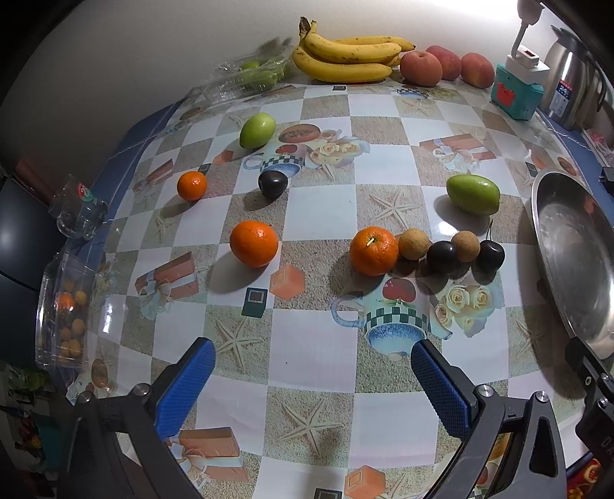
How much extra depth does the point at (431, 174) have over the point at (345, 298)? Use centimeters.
Seen from the camera, the point at (431, 174) lies further off than the point at (345, 298) by about 2.9 centimeters.
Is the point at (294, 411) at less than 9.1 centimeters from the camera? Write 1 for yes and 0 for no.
0
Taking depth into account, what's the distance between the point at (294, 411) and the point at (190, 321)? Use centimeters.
The point at (294, 411) and the point at (190, 321) sit about 12.6 centimeters from each other.
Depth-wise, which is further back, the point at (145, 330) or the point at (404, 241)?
Ranking the point at (145, 330) and the point at (404, 241) by depth, the farther comes out as the point at (145, 330).
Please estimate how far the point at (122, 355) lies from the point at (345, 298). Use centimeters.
In the real scene, the point at (122, 355) and the point at (345, 298) are separated by 26.3 centimeters, point to point.
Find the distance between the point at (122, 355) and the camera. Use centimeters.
The scene depth at the point at (122, 355) is 20.1 centimeters.
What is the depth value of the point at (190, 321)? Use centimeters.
The camera sees the point at (190, 321) at a depth of 19.9 centimeters.
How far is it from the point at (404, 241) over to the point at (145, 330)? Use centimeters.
The actual distance between the point at (404, 241) and the point at (145, 330) is close to 27.0 centimeters.
